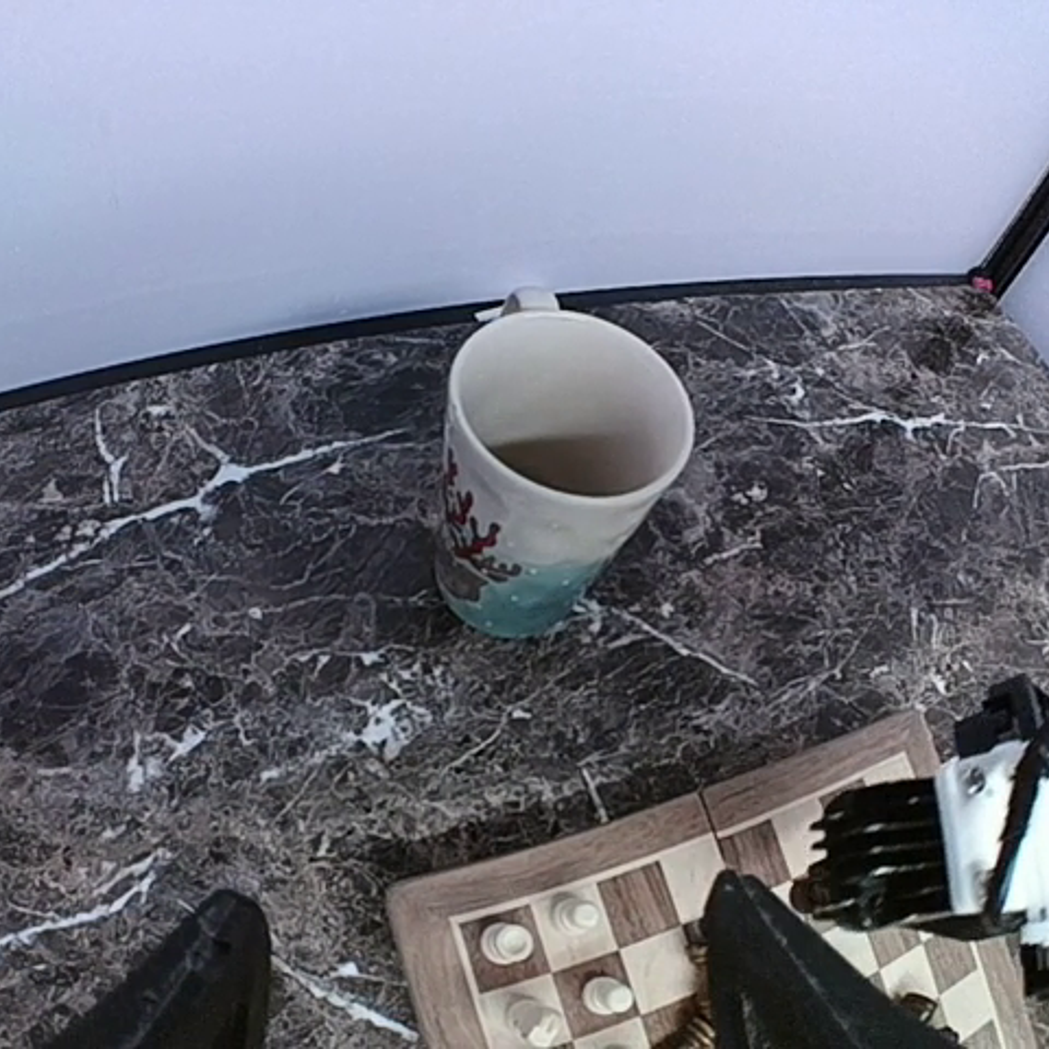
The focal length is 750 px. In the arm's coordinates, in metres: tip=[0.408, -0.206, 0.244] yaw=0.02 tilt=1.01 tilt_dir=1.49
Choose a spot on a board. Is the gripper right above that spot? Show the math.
Board: at (647, 868)
Where the gripper would land: (402, 952)
Offset right in the image ≈ 0.103 m
Offset up in the image ≈ 0.033 m
Image right, in the arm's axes = (cos(yaw), sin(yaw)) = (cos(0.02), sin(0.02)) = (1.000, 0.020)
Image up, in the arm's axes = (-sin(yaw), cos(yaw)) = (-0.020, 1.000)
Move = offset right * image right + offset up * image up = 0.103 * (1.000, 0.020) + 0.033 * (-0.020, 1.000) = (0.102, 0.035) m
New position = tip + move = (0.408, -0.206) + (0.102, 0.035) = (0.510, -0.171) m
Length of the move = sqrt(0.102^2 + 0.035^2) = 0.108 m
Lined up (within 0.02 m)? 0.108 >= 0.02, so no
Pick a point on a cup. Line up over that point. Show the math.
Cup: at (569, 420)
Where the gripper would land: (402, 952)
Offset right in the image ≈ 0.061 m
Offset up in the image ≈ 0.212 m
Image right, in the arm's axes = (cos(yaw), sin(yaw)) = (cos(0.02), sin(0.02)) = (1.000, 0.020)
Image up, in the arm's axes = (-sin(yaw), cos(yaw)) = (-0.020, 1.000)
Move = offset right * image right + offset up * image up = 0.061 * (1.000, 0.020) + 0.212 * (-0.020, 1.000) = (0.057, 0.213) m
New position = tip + move = (0.408, -0.206) + (0.057, 0.213) = (0.465, 0.007) m
Length of the move = sqrt(0.057^2 + 0.213^2) = 0.220 m
Lined up before the move (within 0.02 m)? 0.220 >= 0.02, so no
